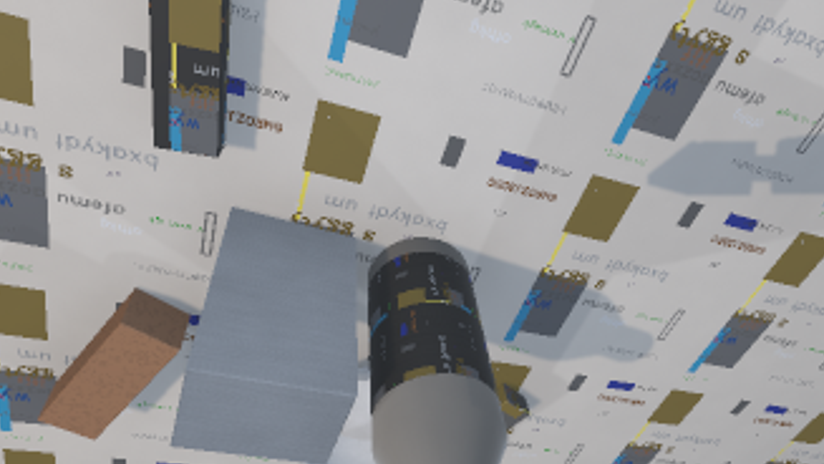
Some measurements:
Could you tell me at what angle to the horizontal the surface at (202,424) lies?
0°
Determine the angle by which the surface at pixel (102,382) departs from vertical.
90°
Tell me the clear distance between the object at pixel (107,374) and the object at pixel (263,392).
3.5 cm
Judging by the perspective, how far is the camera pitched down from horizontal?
55°
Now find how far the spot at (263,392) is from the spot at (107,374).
16.3 cm
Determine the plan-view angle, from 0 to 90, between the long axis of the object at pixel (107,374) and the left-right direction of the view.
47°
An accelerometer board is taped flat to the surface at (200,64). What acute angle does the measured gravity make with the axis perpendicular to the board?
0°
